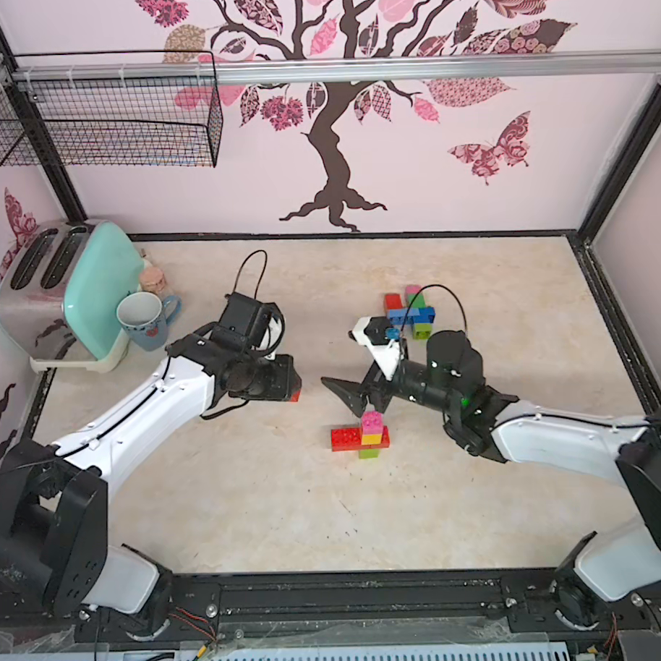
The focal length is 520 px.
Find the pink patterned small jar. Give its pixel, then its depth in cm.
(152, 279), 101.5 cm
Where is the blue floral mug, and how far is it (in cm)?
(143, 313), 100.5 cm
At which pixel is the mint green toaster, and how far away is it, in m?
(87, 268), 0.927 m
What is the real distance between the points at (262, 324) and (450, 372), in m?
0.25
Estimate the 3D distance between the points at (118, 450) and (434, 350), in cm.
39.2
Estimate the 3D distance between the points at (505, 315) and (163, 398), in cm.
77.8
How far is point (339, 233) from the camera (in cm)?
126.4
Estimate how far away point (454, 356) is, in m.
0.66
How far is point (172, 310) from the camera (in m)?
1.05
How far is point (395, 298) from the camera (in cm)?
109.0
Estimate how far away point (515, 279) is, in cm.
115.3
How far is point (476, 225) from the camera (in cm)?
125.9
